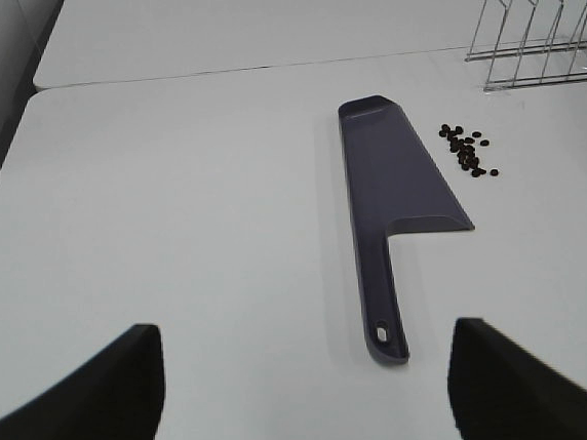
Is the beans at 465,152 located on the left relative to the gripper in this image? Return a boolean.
False

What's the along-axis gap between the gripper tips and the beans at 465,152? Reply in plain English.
Approx. 0.392m.

